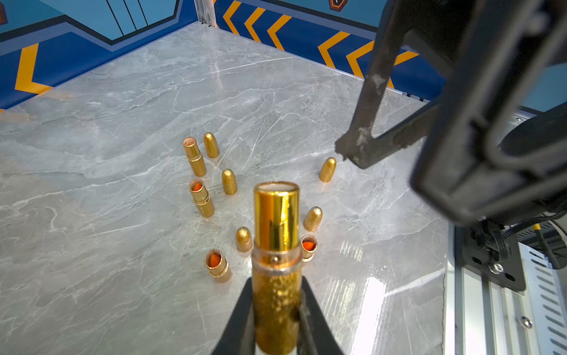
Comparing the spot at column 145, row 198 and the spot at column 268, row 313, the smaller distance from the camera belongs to the spot at column 268, row 313.
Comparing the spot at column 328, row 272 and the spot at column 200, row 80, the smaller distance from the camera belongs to the spot at column 328, row 272.
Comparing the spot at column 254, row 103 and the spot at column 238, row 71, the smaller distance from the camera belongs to the spot at column 254, row 103.
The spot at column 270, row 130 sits 356 millimetres from the camera.
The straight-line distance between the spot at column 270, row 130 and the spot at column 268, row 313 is 312 millimetres.
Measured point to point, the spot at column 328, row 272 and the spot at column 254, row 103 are 307 millimetres apart.
